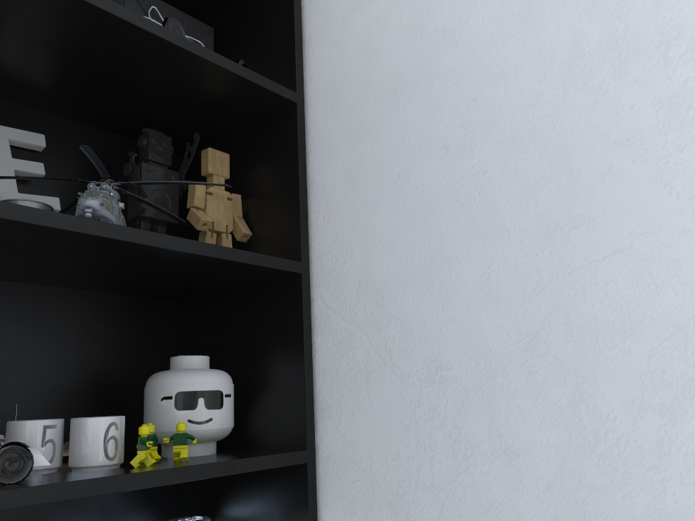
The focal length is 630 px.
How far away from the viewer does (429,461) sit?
868 mm

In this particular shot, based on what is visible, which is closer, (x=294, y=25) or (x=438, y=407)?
(x=438, y=407)

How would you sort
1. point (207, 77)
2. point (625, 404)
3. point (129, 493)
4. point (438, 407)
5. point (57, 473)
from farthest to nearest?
point (129, 493) > point (207, 77) > point (438, 407) > point (57, 473) > point (625, 404)

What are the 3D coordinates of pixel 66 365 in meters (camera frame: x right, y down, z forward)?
(-0.47, 0.17, 1.05)

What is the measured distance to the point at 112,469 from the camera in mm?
807

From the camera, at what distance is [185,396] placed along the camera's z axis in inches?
37.2

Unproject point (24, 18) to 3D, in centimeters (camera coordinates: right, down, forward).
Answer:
(-43, -32, 84)

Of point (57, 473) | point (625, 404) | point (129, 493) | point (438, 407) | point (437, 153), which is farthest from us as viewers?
point (129, 493)

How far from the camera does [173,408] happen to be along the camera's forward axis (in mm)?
939

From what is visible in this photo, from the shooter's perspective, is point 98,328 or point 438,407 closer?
point 438,407

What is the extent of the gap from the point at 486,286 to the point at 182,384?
47 cm

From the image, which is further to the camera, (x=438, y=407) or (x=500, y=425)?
(x=438, y=407)

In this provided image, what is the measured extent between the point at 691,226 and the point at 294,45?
0.73 m

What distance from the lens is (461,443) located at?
0.84 meters

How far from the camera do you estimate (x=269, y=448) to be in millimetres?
1029

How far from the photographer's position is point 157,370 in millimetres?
1178

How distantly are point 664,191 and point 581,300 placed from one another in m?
0.16

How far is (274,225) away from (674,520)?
2.38ft

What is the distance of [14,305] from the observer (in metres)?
1.00

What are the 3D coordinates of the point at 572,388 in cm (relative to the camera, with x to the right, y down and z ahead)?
(27, 16, 76)

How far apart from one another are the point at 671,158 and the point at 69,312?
3.07 ft

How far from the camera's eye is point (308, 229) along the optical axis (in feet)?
3.51

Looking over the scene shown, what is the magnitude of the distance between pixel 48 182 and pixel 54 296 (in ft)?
0.65
